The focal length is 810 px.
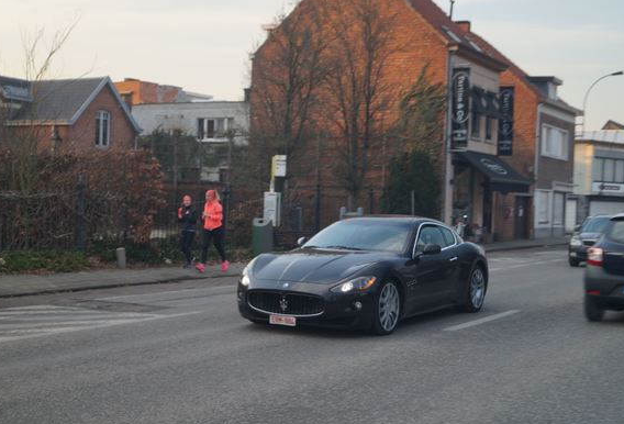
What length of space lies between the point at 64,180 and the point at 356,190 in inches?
548

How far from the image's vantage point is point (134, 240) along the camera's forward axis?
737 inches

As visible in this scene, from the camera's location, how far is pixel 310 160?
29.3 meters

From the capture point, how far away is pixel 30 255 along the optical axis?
16.6 m

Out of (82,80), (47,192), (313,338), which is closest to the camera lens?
(313,338)

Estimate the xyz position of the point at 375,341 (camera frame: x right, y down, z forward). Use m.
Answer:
(0.71, 1.44, 9.04)

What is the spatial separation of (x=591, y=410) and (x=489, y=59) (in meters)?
34.4

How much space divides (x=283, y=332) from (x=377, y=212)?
24126 millimetres

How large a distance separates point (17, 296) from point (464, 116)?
24430 mm

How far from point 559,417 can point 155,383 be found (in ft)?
10.5

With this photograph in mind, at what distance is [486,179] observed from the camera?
37.5 meters

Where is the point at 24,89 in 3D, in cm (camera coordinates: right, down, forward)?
(-729, -311, 2042)

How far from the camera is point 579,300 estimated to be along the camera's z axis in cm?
1389

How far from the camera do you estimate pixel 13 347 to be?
8326 millimetres

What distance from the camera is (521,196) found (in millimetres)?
44166

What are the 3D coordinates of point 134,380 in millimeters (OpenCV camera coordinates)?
(-1500, 1426, 6809)

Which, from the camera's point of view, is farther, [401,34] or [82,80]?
[82,80]

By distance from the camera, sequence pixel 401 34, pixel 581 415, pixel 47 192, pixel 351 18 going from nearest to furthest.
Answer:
1. pixel 581 415
2. pixel 47 192
3. pixel 351 18
4. pixel 401 34

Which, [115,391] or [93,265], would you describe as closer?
[115,391]

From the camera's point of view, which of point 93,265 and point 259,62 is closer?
point 93,265

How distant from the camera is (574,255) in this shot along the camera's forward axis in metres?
23.5

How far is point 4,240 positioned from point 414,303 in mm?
10199

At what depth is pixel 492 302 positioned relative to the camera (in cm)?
1322
